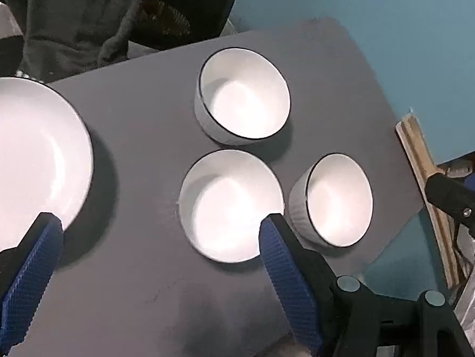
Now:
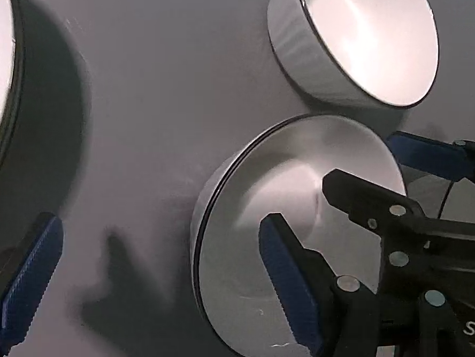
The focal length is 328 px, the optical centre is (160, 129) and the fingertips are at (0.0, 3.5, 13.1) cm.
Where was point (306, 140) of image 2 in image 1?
[217, 164]
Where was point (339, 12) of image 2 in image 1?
[235, 93]
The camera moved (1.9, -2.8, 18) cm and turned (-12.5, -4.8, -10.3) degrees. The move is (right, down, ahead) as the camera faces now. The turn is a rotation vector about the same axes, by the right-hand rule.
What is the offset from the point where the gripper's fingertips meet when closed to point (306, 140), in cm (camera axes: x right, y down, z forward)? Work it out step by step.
Same point in image 1: (217, 164)
Lens distortion: too large to triangulate
Depth by eye ≈ 14.4 cm
Right of the camera ≈ 6.9 cm
Down from the camera ≈ 0.5 cm
From the fingertips = (right, down, depth) - fingertips = (6.9, 0.5, 14.4) - (0.0, 3.5, 13.1) = (6.9, -3.0, 1.3) cm
If I closed now, would that point be between the fingertips? no
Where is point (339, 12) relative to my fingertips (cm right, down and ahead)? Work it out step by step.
Same point in image 1: (235, 93)
Lens distortion: too large to triangulate
Depth by eye ≈ 18.1 cm
Right of the camera ≈ 11.7 cm
Down from the camera ≈ -7.6 cm
From the fingertips = (right, down, depth) - fingertips = (11.7, -7.6, 18.1) - (0.0, 3.5, 13.1) = (11.7, -11.1, 5.0) cm
If I closed now, would that point be between the fingertips? no
